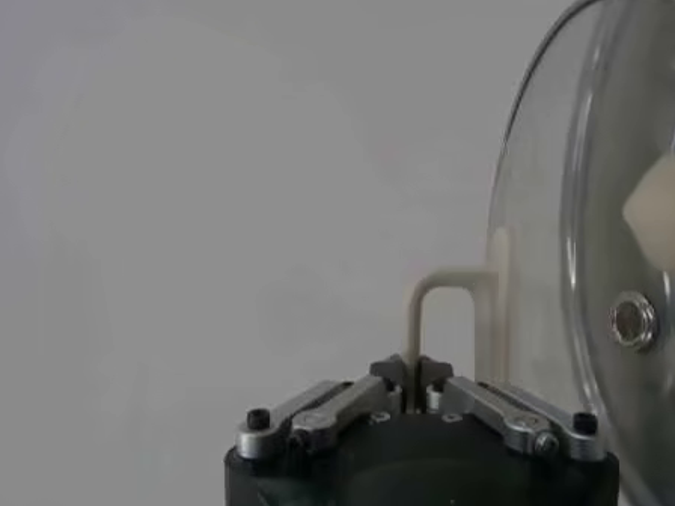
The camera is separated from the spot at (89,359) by 57.5 centimeters.
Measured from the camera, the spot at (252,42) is 56.8 centimeters away.
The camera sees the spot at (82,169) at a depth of 58.7 centimeters.
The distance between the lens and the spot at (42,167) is 59.5 centimeters.
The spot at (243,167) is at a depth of 56.2 centimeters.
